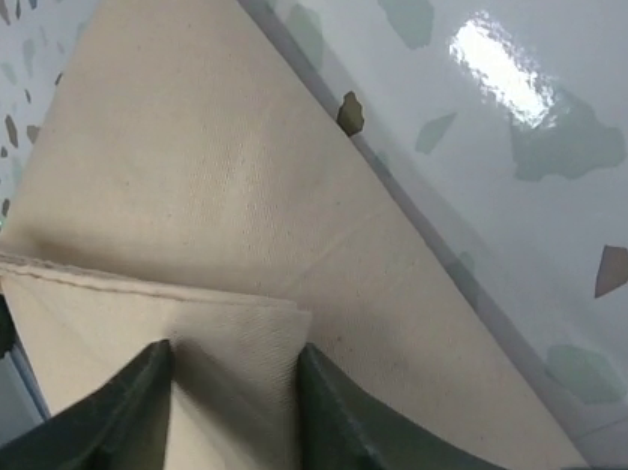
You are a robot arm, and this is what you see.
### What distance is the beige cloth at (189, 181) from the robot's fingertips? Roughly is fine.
0.05 meters

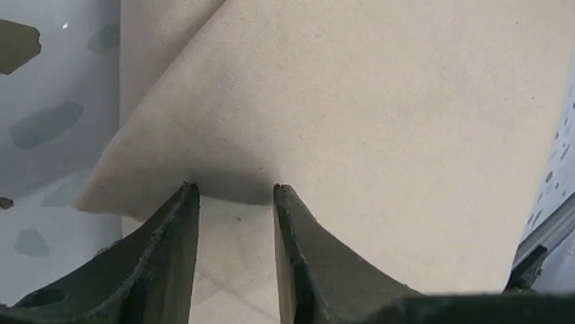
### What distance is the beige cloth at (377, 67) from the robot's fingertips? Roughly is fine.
0.07 meters

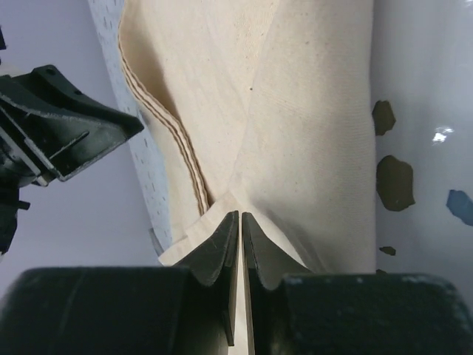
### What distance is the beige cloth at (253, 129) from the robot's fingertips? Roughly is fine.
0.05 meters

